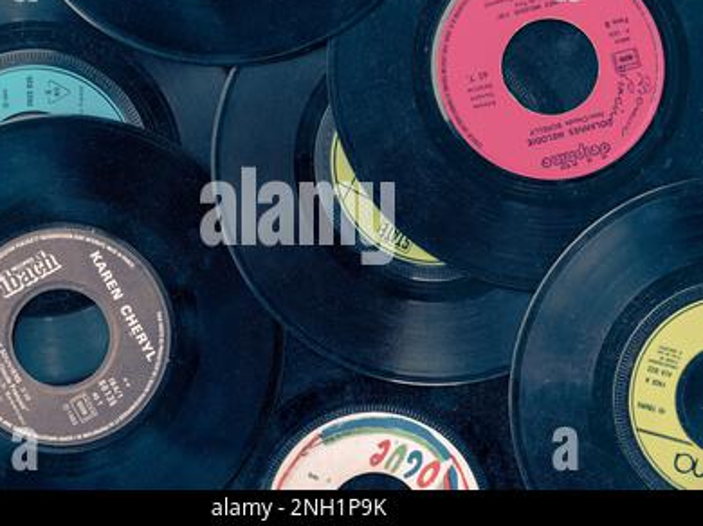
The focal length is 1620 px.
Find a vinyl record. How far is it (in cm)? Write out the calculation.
Pixel: (345, 245)
Endpoints: (222, 105), (460, 379)
Apparent size = √((460 − 222)² + (379 − 105)²) = 363 px
True size ≈ 14.2 cm
Distance from the camera = focal length × true size ÷ apparent size = 1620 × 14.2 ÷ 363 = 63.4 cm
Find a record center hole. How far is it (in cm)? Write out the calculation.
Pixel: (550, 67)
Endpoints: (507, 47), (593, 87)
Apparent size = √((593 − 507)² + (87 − 47)²) = 95 px
True size ≈ 3.7 cm
Distance from the camera = focal length × true size ÷ apparent size = 1620 × 3.7 ÷ 95 = 63.1 cm
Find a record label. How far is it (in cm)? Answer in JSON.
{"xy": [20, 96], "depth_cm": 65.6}
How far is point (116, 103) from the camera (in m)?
0.657
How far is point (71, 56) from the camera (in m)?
0.656
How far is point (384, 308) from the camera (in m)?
0.638
